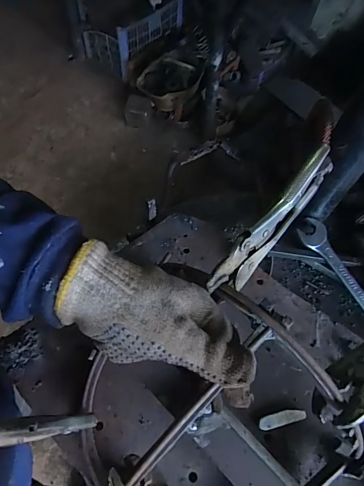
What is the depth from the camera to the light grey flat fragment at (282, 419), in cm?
33.8
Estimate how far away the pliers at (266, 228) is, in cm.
30.4
